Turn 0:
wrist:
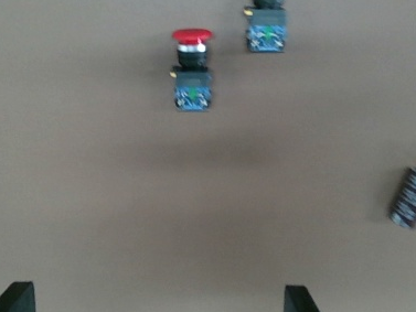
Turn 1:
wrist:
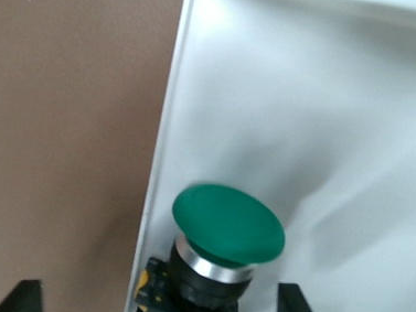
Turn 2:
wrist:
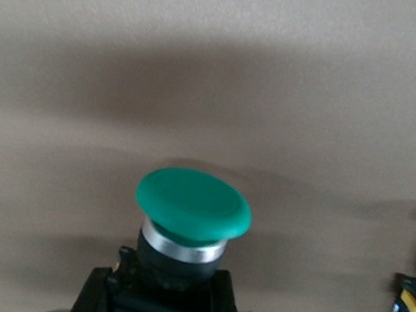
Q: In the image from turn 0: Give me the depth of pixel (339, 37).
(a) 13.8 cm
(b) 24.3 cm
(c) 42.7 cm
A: (c) 42.7 cm
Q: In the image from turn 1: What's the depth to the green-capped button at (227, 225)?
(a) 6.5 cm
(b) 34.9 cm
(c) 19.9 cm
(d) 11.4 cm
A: (c) 19.9 cm
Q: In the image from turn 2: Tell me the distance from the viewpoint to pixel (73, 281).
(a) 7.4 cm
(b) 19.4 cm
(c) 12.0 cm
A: (b) 19.4 cm
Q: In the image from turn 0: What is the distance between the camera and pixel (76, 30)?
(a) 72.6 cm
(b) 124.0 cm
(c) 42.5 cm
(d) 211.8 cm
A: (c) 42.5 cm
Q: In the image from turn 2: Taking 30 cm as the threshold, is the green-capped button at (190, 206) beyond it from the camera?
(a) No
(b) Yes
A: (a) No
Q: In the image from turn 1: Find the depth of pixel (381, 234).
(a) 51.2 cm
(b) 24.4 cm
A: (b) 24.4 cm
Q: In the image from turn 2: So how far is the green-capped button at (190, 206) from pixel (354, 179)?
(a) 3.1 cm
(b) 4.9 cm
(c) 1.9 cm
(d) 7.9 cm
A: (d) 7.9 cm
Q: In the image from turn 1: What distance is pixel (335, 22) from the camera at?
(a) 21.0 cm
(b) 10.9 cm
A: (a) 21.0 cm
